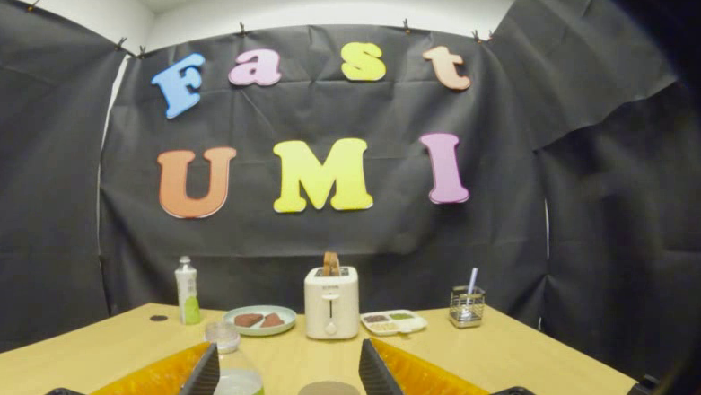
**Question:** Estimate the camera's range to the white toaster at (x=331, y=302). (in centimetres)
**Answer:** 58.3 centimetres

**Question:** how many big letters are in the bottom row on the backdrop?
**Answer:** Three letters

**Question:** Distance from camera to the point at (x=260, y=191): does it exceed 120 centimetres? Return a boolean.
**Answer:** false

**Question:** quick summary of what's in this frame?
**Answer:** A gripper faces a light wooden table with a toaster, a bottle, food on dishes and a small wire holder, in front of a dark curtain with colorful letters spelling "Fast UMI".

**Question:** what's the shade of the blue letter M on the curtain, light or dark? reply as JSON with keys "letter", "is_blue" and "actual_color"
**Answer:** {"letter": "M", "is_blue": false, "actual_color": "yellow"}

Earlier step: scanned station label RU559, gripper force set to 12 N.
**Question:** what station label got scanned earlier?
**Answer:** The scanned station label was RU559.

